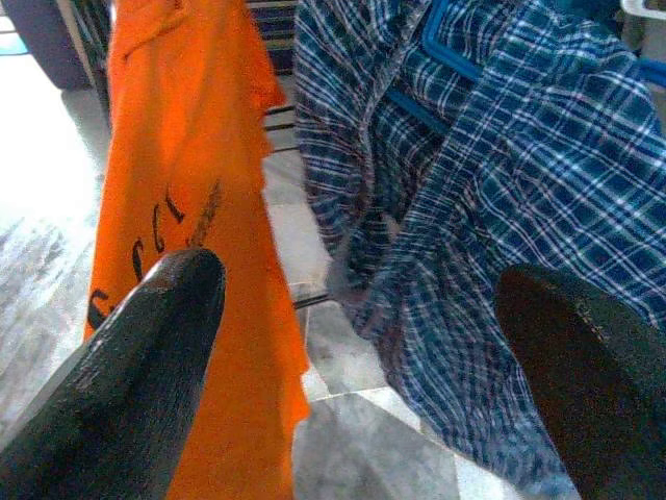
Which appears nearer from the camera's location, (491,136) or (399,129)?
(491,136)

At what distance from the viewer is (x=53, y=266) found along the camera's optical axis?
1017 millimetres

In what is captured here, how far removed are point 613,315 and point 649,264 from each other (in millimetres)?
191

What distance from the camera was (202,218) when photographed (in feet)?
0.92

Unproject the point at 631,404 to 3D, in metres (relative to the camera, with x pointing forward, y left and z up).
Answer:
(0.062, -0.043, -0.023)

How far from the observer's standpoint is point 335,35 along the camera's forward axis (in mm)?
342

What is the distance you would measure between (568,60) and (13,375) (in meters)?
1.04

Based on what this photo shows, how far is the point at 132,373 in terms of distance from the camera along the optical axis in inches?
2.38

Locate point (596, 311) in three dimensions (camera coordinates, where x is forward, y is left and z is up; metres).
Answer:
(0.072, -0.045, -0.011)

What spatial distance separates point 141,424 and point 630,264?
250 mm

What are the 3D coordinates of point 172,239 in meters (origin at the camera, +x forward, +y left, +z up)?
(0.241, 0.095, 0.006)

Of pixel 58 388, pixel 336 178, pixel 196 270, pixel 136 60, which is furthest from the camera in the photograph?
pixel 336 178

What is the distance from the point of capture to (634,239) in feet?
0.73

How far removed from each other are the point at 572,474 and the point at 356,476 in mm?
760

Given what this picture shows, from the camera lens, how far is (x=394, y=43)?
0.30m

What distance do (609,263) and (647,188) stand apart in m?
0.04

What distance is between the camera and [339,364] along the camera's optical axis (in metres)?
0.88

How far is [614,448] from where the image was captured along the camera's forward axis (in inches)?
2.54

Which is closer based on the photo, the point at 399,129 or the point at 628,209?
the point at 628,209

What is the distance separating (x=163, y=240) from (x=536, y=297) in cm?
19.9

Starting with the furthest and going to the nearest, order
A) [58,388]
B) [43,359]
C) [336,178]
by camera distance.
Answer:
1. [43,359]
2. [336,178]
3. [58,388]

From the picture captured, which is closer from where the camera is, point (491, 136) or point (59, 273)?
point (491, 136)

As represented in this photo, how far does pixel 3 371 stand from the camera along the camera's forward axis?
0.84 metres
